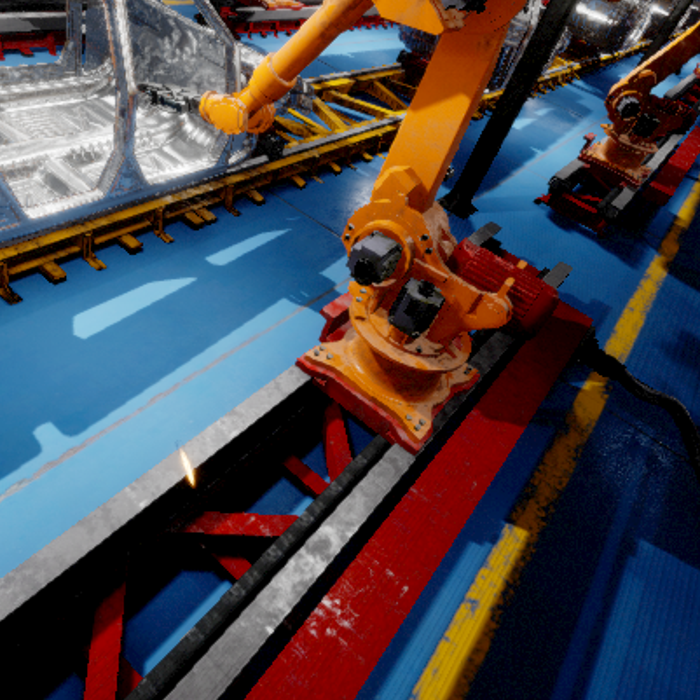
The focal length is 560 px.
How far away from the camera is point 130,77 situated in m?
2.98

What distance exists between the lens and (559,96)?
38.3 feet

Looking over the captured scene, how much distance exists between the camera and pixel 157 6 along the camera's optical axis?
3.82 meters

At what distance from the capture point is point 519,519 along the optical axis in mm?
3398

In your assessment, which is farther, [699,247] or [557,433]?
[699,247]

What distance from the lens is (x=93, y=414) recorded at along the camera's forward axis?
2.85 meters

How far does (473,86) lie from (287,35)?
25.9 ft

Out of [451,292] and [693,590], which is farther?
[693,590]

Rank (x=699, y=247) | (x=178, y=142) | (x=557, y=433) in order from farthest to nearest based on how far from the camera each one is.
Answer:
(x=699, y=247) > (x=178, y=142) > (x=557, y=433)

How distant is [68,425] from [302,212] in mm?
3119

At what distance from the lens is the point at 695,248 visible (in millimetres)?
7685

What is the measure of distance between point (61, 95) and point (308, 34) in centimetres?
307

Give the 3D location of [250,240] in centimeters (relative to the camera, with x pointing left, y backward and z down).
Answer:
(84, -456, -91)

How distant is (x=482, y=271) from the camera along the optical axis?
2.82m

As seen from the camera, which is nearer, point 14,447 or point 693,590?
point 14,447

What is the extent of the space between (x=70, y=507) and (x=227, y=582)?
82 centimetres

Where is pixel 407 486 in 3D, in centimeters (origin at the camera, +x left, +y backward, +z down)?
(-31, -328, 78)

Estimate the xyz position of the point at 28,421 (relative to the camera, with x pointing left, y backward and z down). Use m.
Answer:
(1.67, -2.68, 0.37)

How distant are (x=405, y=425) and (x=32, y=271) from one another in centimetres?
259

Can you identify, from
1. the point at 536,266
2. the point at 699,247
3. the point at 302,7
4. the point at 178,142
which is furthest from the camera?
the point at 302,7

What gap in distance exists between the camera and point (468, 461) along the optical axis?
271 centimetres

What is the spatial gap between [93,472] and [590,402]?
359cm

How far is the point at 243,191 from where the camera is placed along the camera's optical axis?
16.2 feet
